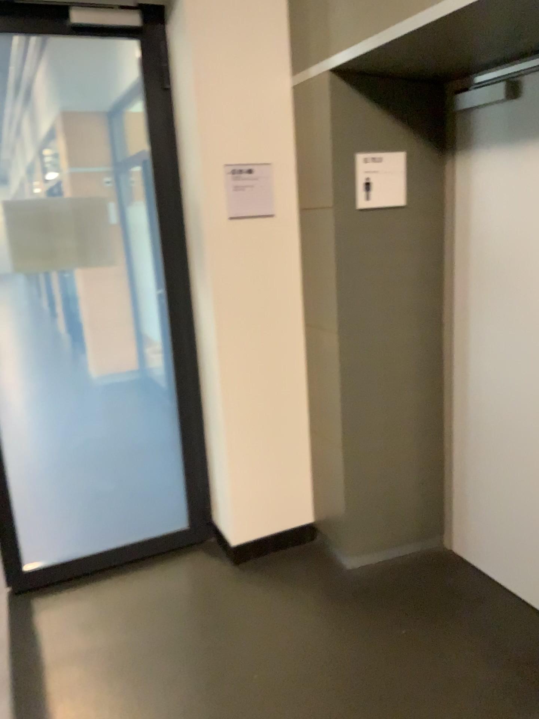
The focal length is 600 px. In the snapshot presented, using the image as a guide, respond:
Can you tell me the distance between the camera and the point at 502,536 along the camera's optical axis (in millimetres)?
2473

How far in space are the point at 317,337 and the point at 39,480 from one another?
152cm

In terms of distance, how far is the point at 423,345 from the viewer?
103 inches

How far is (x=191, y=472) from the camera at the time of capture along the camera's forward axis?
295 centimetres

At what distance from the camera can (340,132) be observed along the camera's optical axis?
7.64 ft

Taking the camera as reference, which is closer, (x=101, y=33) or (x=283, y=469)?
(x=101, y=33)

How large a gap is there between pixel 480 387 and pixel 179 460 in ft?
4.65

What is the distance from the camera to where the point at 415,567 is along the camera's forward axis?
8.90ft

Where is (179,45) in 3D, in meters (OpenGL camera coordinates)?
(-0.37, 1.28, -2.53)

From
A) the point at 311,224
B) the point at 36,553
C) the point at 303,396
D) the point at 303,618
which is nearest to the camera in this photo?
the point at 303,618

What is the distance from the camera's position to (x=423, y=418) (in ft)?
8.84

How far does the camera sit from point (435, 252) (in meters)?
2.55

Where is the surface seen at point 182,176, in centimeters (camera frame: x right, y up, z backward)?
(-38, 78, -268)

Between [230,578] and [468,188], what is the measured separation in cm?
195

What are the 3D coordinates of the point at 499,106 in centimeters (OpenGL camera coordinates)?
(83, 88, -217)

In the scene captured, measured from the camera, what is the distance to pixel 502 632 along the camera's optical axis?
2.25m

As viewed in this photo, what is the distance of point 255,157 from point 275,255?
0.42 m

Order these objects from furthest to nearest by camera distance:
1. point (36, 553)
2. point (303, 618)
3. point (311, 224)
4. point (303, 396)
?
point (36, 553), point (303, 396), point (311, 224), point (303, 618)

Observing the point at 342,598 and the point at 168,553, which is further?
the point at 168,553

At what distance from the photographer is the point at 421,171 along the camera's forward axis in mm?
2453

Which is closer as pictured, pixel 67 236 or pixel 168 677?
pixel 168 677

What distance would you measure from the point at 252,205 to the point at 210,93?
0.47 m

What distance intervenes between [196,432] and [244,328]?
23.8 inches
